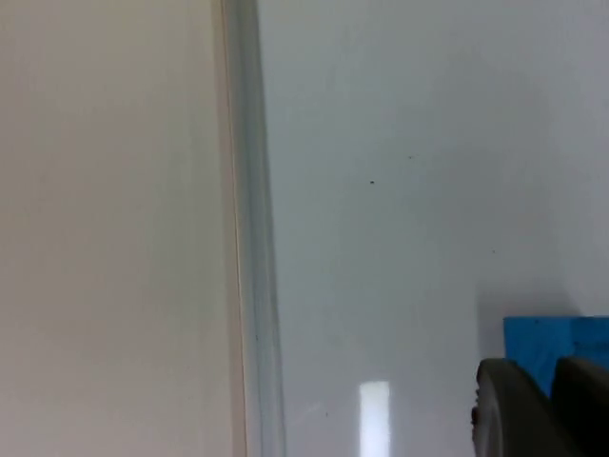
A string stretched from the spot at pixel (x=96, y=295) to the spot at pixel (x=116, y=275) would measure 1.2 centimetres.
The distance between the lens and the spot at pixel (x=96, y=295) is 26.3 centimetres.
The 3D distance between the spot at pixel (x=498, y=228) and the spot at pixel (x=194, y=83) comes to 18.3 centimetres.
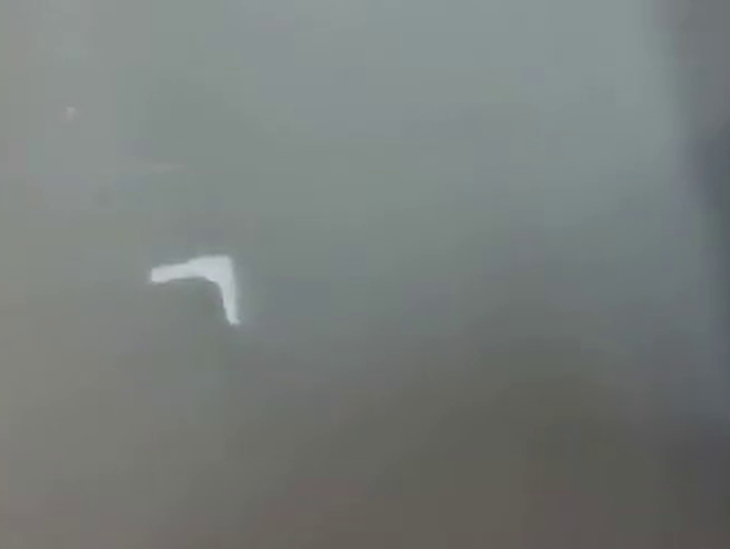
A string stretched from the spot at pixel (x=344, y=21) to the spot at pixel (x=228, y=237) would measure 2.4 centimetres.
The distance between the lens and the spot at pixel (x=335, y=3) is 13.1 centimetres.
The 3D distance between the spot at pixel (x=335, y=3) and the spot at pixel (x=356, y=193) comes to 1.8 centimetres.
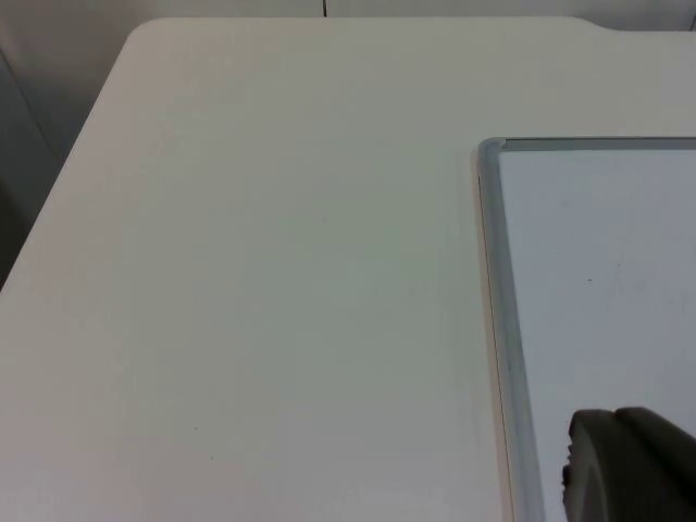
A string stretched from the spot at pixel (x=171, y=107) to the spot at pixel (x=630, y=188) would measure 42.6 centimetres.
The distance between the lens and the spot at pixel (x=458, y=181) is 57.2 centimetres.
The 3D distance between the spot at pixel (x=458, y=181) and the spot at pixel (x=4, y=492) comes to 40.2 centimetres.
